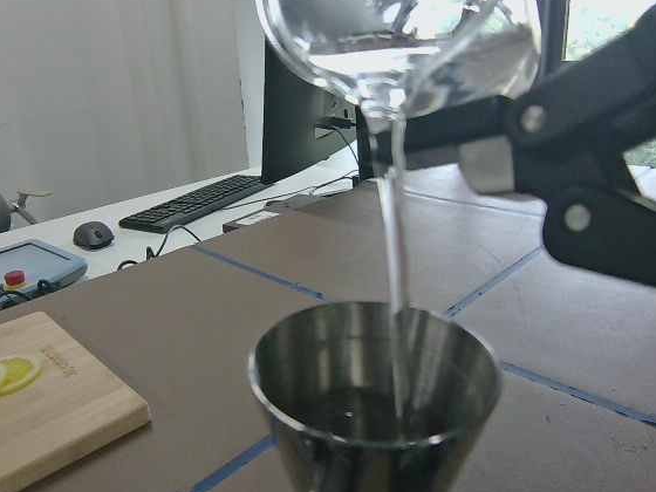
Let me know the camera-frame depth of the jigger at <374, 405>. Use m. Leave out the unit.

0.151

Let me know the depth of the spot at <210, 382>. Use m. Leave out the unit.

0.469

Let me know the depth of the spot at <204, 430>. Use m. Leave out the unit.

0.411

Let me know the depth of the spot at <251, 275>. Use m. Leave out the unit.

0.679

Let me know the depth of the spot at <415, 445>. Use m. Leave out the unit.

0.097

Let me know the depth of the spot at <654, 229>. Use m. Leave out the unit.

0.085

